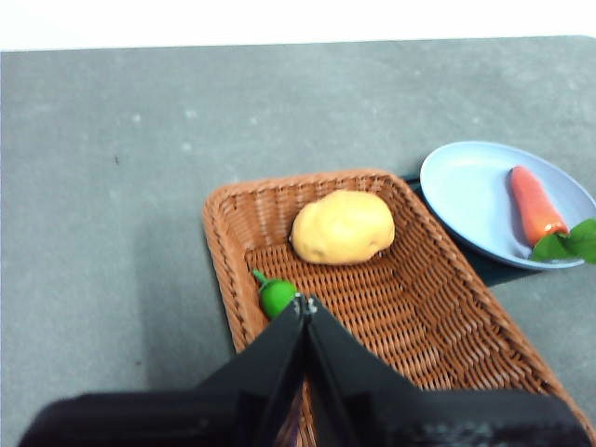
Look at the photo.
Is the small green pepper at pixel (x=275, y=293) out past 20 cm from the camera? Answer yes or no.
yes

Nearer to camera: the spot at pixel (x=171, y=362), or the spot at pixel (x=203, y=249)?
the spot at pixel (x=171, y=362)

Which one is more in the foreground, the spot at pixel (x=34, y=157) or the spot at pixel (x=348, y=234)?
the spot at pixel (x=348, y=234)

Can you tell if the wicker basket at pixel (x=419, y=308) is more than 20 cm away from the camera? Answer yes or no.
yes

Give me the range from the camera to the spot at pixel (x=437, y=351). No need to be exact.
34 cm

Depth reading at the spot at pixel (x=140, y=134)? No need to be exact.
51 cm

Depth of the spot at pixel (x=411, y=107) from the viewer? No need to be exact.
65 cm

